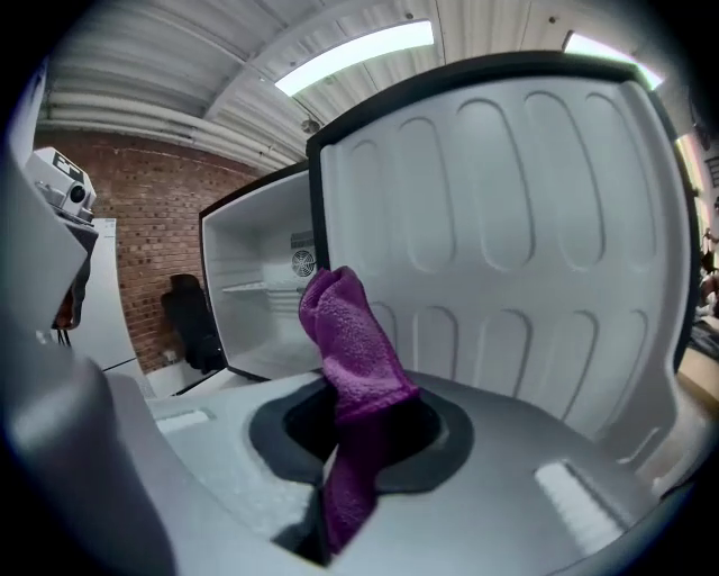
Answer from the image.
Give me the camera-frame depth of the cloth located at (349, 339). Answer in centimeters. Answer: around 9.0 cm
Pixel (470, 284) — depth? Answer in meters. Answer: around 0.119 m
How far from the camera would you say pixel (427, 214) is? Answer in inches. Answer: around 5.1 in
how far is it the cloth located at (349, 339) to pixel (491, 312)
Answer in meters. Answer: around 0.107 m
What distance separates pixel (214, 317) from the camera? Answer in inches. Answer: around 14.2 in
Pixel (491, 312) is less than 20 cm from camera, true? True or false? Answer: true
